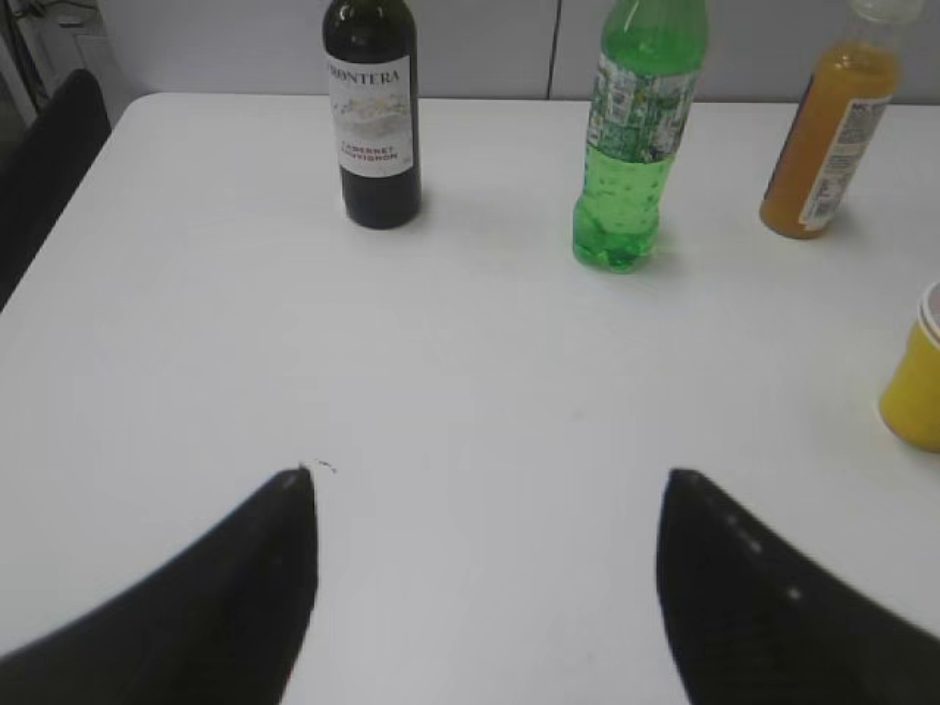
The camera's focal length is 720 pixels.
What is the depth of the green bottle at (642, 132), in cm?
44.9
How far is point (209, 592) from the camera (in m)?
0.081
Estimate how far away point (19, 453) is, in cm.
39.6
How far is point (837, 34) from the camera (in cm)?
65.0
